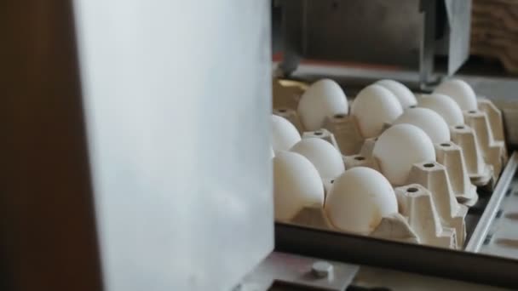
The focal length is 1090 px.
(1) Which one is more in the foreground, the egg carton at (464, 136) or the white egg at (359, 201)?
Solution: white egg
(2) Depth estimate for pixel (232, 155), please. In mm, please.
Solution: 554
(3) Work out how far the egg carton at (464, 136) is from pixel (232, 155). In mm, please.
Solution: 359
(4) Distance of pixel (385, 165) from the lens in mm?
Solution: 804
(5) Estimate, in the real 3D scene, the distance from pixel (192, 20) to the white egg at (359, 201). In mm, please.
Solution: 227
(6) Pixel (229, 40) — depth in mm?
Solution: 541
